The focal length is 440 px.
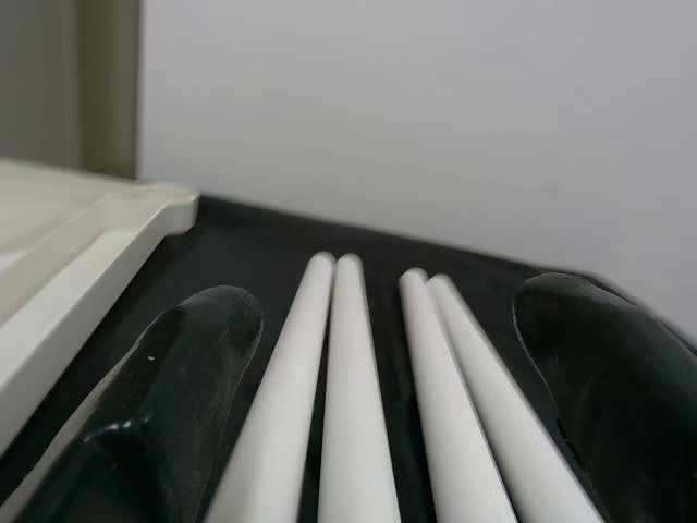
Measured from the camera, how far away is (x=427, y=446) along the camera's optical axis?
23.2 centimetres

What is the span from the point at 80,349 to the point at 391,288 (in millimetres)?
265

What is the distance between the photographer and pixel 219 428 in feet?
0.268

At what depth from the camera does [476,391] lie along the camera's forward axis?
10.21 inches

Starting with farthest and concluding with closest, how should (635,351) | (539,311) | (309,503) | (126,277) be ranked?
1. (126,277)
2. (309,503)
3. (539,311)
4. (635,351)

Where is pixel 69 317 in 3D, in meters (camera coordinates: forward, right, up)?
(0.259, -0.166, -0.036)

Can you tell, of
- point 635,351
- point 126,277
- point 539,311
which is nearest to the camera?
point 635,351

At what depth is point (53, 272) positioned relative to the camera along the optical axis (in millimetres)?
304

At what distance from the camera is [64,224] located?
0.346 metres

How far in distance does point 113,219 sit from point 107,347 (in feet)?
0.496

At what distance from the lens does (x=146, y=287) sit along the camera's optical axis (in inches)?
13.35

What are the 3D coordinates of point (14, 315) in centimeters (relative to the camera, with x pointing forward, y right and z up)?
(25.4, -19.4, -3.4)

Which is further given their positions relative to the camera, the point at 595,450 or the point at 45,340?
the point at 45,340

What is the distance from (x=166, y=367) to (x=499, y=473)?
19.5 centimetres

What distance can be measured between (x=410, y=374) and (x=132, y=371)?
0.267 m

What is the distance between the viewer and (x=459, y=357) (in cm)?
29.4

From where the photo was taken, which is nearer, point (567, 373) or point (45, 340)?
point (567, 373)

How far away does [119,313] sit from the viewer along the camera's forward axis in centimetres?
30.2

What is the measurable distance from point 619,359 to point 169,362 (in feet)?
0.223

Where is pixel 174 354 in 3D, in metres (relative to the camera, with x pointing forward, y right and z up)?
(0.065, -0.026, -0.015)

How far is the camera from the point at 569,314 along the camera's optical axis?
0.082m

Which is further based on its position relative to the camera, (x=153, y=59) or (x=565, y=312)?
(x=153, y=59)

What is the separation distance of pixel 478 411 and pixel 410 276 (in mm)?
202
